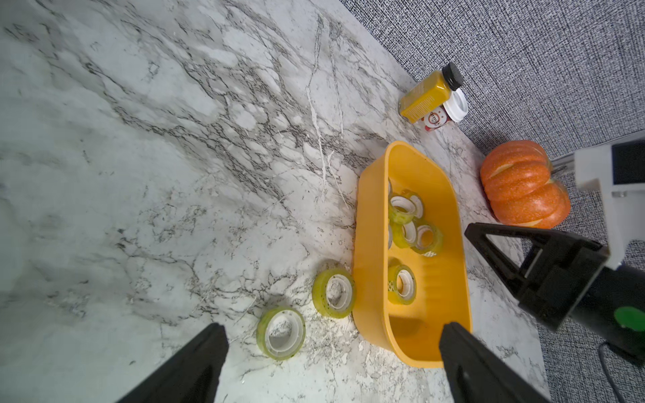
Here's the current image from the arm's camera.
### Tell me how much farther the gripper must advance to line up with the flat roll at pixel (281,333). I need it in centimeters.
7.3 centimeters

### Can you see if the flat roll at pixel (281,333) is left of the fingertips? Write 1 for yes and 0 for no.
1

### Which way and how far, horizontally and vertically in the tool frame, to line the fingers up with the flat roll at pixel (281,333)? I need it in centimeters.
left: 4.5 centimeters and down: 10.4 centimeters

